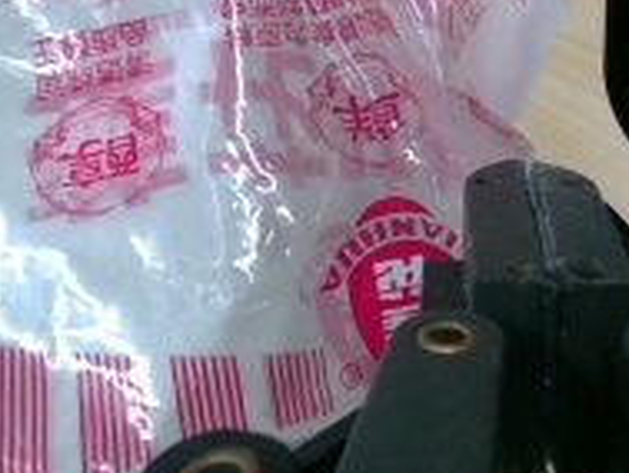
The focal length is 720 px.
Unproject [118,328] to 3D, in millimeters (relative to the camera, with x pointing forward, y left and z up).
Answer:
(135, 33, -15)

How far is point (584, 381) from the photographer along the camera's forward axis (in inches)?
3.21

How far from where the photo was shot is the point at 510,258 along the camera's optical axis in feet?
0.28

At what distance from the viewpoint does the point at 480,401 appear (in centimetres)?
6.6

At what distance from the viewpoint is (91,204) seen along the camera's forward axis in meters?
0.14

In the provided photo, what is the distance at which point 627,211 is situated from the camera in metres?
0.24

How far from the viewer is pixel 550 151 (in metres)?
0.27

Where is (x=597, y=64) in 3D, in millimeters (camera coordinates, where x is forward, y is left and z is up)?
(282, -117, 71)

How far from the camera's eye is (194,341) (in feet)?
0.40

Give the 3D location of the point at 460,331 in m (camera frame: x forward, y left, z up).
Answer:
(0.077, -0.016, -0.010)

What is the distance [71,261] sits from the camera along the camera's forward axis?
5.40 inches

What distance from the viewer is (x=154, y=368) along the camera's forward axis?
0.13 m
